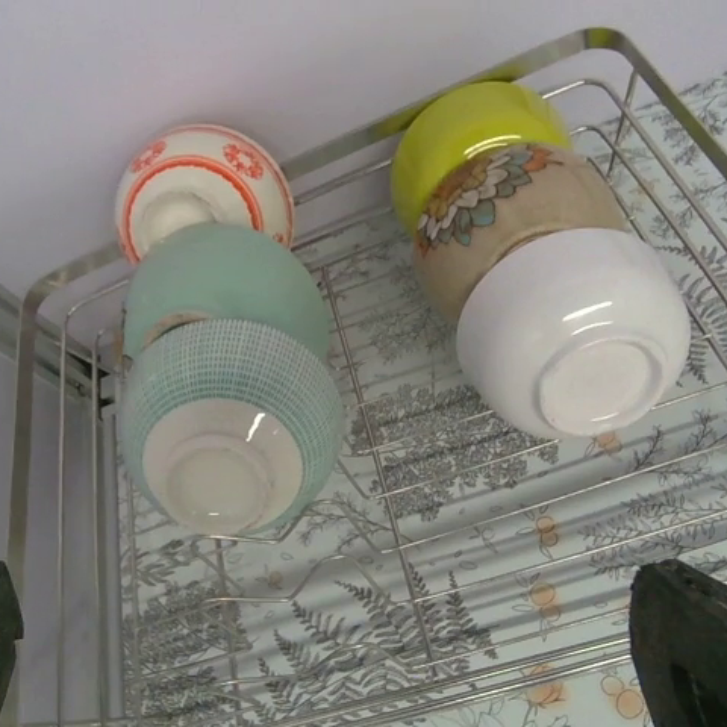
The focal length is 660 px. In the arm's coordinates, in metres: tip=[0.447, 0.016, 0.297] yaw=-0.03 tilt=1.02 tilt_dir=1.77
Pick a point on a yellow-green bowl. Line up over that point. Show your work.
Yellow-green bowl: at (489, 114)
Spot straight below the gripper: (523, 709)
Error right in the image ≈ 0.040 m, ignoring height (the point only appears left of the landing spot because of the viewpoint)
Error up in the image ≈ 0.287 m
Image right, in the arm's axes = (cos(yaw), sin(yaw)) = (cos(-0.03), sin(-0.03)) = (1.000, -0.030)
Image up, in the arm's axes = (-sin(yaw), cos(yaw)) = (0.030, 1.000)
Move = error right × image right + error up × image up = 0.040 × (1.000, -0.030) + 0.287 × (0.030, 1.000) = (0.049, 0.286) m
Target = tip + move = (0.447, 0.016) + (0.049, 0.286) = (0.496, 0.302) m
Distance to move = √(0.049² + 0.286²) = 0.290 m
Lined up already (within 0.02 m)? 0.290 ≥ 0.02, so no
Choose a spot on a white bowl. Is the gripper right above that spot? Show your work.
White bowl: at (574, 332)
Spot straight below the gripper: (523, 709)
Error right in the image ≈ 0.056 m
Error up in the image ≈ 0.143 m
Image right, in the arm's axes = (cos(yaw), sin(yaw)) = (cos(-0.03), sin(-0.03)) = (1.000, -0.030)
Image up, in the arm's axes = (-sin(yaw), cos(yaw)) = (0.030, 1.000)
Move = error right × image right + error up × image up = 0.056 × (1.000, -0.030) + 0.143 × (0.030, 1.000) = (0.060, 0.141) m
Target = tip + move = (0.447, 0.016) + (0.060, 0.141) = (0.507, 0.157) m
Distance to move = √(0.060² + 0.141²) = 0.153 m
Lined up (within 0.02 m)? 0.153 ≥ 0.02, so no
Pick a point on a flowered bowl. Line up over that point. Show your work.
Flowered bowl: at (524, 193)
Spot straight below the gripper: (523, 709)
Error right in the image ≈ 0.049 m
Error up in the image ≈ 0.217 m
Image right, in the arm's axes = (cos(yaw), sin(yaw)) = (cos(-0.03), sin(-0.03)) = (1.000, -0.030)
Image up, in the arm's axes = (-sin(yaw), cos(yaw)) = (0.030, 1.000)
Move = error right × image right + error up × image up = 0.049 × (1.000, -0.030) + 0.217 × (0.030, 1.000) = (0.056, 0.216) m
Target = tip + move = (0.447, 0.016) + (0.056, 0.216) = (0.503, 0.232) m
Distance to move = √(0.056² + 0.216²) = 0.223 m
Lined up already (within 0.02 m)? 0.223 ≥ 0.02, so no
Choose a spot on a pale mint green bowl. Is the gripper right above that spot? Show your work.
Pale mint green bowl: at (217, 271)
Spot straight below the gripper: (523, 709)
Error right in the image ≈ -0.104 m
Error up in the image ≈ 0.191 m
Image right, in the arm's axes = (cos(yaw), sin(yaw)) = (cos(-0.03), sin(-0.03)) = (1.000, -0.030)
Image up, in the arm's axes = (-sin(yaw), cos(yaw)) = (0.030, 1.000)
Move = error right × image right + error up × image up = -0.104 × (1.000, -0.030) + 0.191 × (0.030, 1.000) = (-0.098, 0.194) m
Target = tip + move = (0.447, 0.016) + (-0.098, 0.194) = (0.349, 0.210) m
Distance to move = √((-0.098)² + 0.194²) = 0.217 m
Lined up (within 0.02 m)? 0.217 ≥ 0.02, so no
